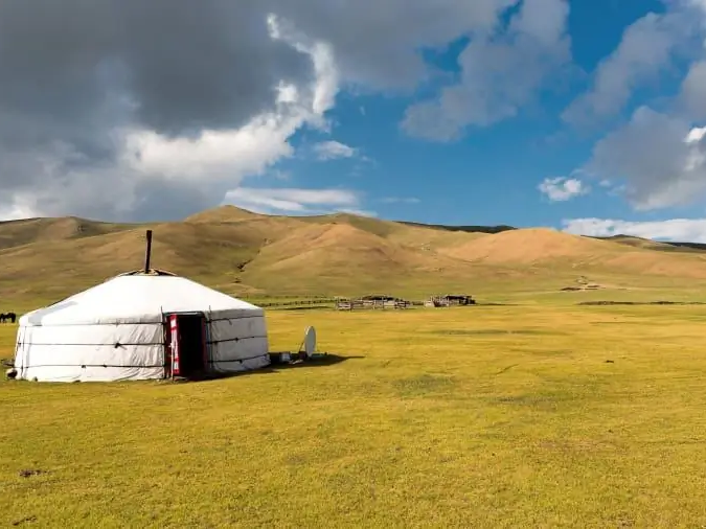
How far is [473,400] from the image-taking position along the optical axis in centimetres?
1561

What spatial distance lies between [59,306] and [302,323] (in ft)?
92.0

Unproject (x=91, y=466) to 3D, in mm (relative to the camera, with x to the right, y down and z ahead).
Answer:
(-4337, 3362, 10344)

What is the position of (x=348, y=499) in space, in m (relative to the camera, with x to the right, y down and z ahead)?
(-0.06, 3.30, 8.69)

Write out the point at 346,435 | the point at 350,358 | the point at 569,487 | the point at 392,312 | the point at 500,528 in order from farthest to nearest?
the point at 392,312
the point at 350,358
the point at 346,435
the point at 569,487
the point at 500,528

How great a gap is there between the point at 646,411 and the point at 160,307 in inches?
599

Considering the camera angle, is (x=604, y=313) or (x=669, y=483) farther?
(x=604, y=313)

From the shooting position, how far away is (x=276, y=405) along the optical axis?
15.5 metres

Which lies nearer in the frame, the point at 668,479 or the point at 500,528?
the point at 500,528

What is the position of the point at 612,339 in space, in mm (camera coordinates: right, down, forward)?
(13802, 3989, 32608)

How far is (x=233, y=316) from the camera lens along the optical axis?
2245 centimetres

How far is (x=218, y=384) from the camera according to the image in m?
19.1

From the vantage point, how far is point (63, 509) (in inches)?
333

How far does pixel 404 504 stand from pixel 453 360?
15915 millimetres

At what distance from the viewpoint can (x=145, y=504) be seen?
8604 mm

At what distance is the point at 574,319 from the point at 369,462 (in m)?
43.1

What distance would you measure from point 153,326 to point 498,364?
12.2 m

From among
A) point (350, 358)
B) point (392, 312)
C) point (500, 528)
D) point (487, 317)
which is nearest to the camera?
point (500, 528)

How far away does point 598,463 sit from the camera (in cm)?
1016

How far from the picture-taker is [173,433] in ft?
41.6

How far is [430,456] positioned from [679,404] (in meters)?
7.80

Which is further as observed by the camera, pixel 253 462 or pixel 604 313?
pixel 604 313

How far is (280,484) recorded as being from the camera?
9342mm
